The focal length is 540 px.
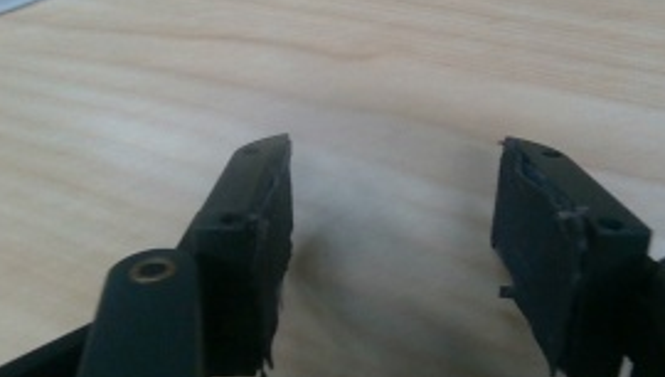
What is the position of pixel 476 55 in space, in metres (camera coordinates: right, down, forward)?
(0.036, -0.033, 0.130)

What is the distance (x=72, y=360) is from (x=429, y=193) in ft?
0.247

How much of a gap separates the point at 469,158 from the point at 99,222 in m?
0.084

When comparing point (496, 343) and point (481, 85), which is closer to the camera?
point (496, 343)

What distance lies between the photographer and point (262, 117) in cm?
13.0

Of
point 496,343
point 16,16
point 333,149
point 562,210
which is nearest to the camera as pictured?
point 562,210

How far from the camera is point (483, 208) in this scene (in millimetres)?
114

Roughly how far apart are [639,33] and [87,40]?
145 millimetres

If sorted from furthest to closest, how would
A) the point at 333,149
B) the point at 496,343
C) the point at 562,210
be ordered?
1. the point at 333,149
2. the point at 496,343
3. the point at 562,210

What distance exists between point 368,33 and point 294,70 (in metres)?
0.022

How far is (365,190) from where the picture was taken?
11.8 centimetres

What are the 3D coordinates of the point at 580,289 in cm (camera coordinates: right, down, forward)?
(3.2, 1.3, 7.0)

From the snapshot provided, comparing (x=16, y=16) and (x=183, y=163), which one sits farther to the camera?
(x=16, y=16)

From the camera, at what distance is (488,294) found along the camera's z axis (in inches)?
4.17

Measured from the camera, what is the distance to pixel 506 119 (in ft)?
0.400

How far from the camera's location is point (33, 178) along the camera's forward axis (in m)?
0.130

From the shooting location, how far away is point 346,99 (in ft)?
0.424

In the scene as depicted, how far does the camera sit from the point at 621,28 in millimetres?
129

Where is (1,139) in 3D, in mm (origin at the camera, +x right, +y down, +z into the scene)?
(-84, -13, 136)

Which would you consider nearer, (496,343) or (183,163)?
(496,343)

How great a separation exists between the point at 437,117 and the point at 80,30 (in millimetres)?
103

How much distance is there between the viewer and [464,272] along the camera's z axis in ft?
0.356

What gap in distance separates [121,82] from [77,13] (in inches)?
1.25
